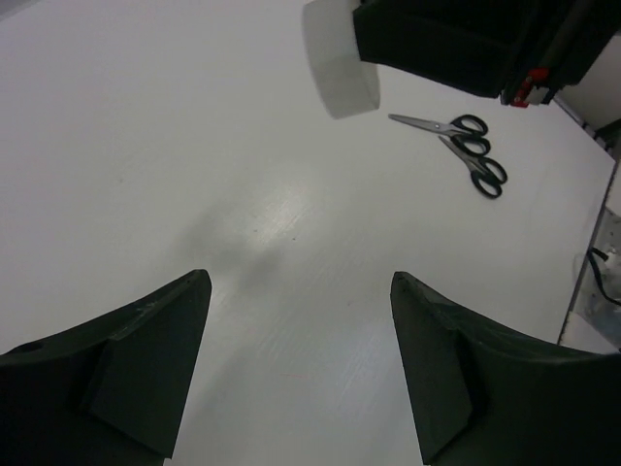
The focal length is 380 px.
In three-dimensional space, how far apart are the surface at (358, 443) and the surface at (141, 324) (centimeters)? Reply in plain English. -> The vector from the surface at (358, 443) to the surface at (141, 324) has a length of 32.9cm.
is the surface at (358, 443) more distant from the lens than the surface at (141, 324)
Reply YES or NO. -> YES
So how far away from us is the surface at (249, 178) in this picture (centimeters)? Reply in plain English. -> The estimated depth of the surface at (249, 178) from the camera is 39.4cm.
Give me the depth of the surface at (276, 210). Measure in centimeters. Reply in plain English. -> As far as I can tell, the surface at (276, 210) is 39.4cm from the camera.
